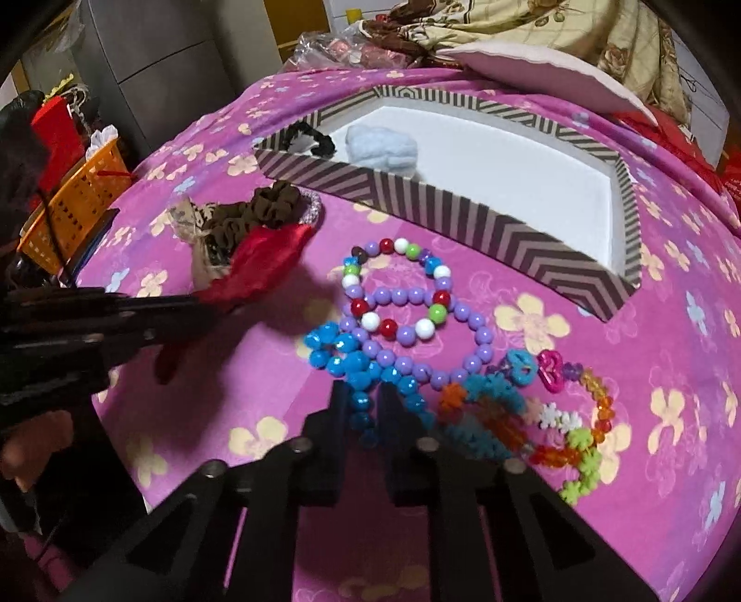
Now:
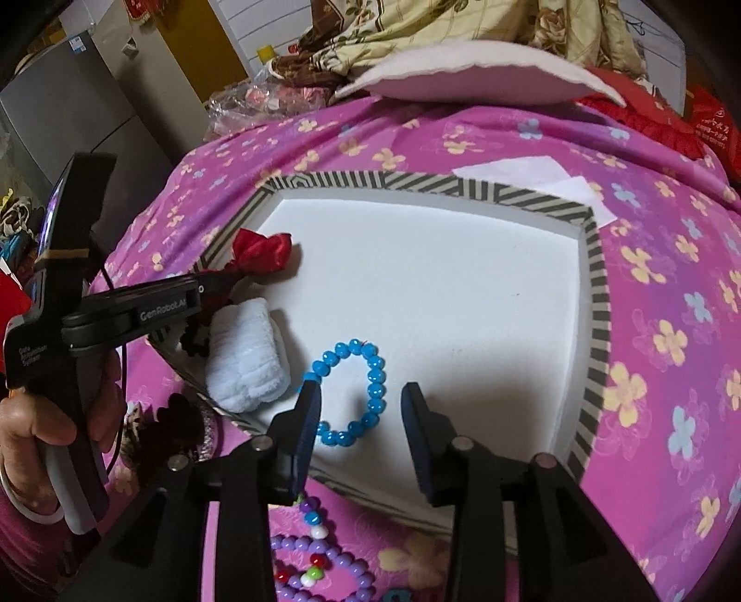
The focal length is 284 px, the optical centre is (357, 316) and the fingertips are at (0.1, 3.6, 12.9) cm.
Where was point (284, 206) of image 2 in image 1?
[383, 110]
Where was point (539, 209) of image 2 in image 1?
[585, 147]
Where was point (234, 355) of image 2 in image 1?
[381, 135]
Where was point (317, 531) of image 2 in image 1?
[442, 270]
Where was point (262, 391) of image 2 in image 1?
[399, 161]
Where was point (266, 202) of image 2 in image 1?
[371, 101]
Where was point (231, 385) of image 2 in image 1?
[378, 148]
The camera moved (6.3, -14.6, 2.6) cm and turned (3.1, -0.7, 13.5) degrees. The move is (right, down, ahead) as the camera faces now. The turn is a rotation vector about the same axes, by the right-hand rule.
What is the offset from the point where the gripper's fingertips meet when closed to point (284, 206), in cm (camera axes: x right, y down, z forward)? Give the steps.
In image 1: (383, 110)
Lens distortion: too large to triangulate
Estimated depth ≈ 30.8 cm
Right of the camera ≈ -8.6 cm
Down from the camera ≈ -12.9 cm
From the fingertips = (right, down, depth) - fingertips = (-8.6, -12.9, 30.8) - (0.1, 3.6, 12.9) = (-8.7, -16.5, 17.9) cm
Is that point where the fingertips would close? no
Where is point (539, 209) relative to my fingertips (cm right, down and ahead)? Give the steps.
In image 1: (585, 147)
Lens distortion: too large to triangulate
Estimated depth ≈ 17.5 cm
Right of the camera ≈ 14.1 cm
Down from the camera ≈ -8.3 cm
From the fingertips = (right, down, depth) - fingertips = (14.1, -8.3, 17.5) - (0.1, 3.6, 12.9) = (14.0, -11.9, 4.6) cm
Is that point where the fingertips would close? no
